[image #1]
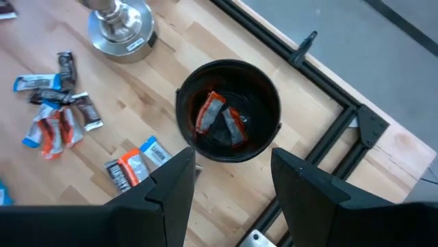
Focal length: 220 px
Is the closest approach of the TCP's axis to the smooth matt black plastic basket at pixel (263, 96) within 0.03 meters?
no
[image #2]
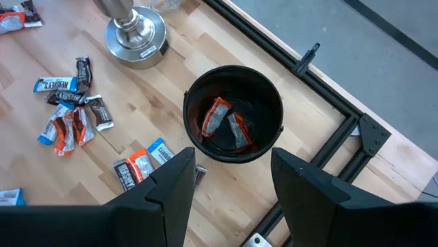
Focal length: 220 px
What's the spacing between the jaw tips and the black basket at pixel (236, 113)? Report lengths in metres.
Approximately 0.330 meters.
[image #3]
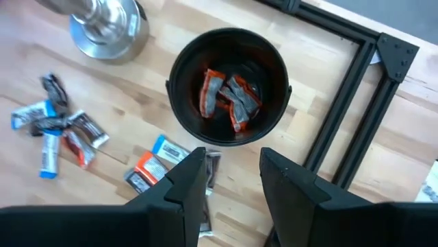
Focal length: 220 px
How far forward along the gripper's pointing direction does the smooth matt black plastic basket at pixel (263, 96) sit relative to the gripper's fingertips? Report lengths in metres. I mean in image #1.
Close to 0.261 meters.
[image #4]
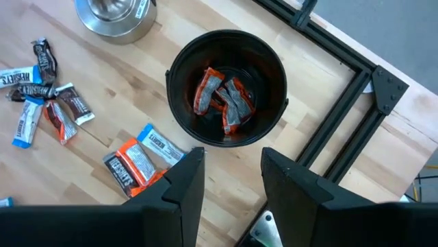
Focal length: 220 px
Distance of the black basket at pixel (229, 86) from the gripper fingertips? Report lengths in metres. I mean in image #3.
0.281 meters in a straight line.
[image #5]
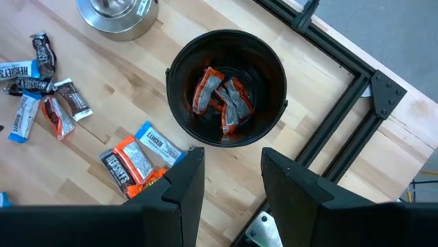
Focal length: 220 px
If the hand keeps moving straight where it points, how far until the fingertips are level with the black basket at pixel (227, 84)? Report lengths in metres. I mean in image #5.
The black basket at pixel (227, 84): 0.277 meters.
